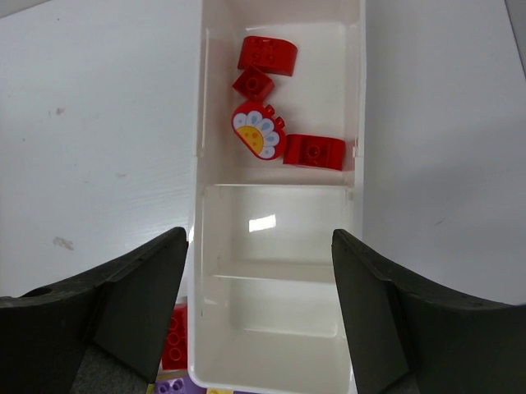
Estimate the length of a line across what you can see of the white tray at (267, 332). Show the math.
Physical size ~ 13.9 cm
Opposite edges: (196, 191), (360, 198)
Size in the image = sqrt((360 - 196)**2 + (198 - 191)**2) = 164 px
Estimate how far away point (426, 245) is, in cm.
33.3
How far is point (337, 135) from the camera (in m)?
0.347
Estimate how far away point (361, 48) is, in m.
0.258
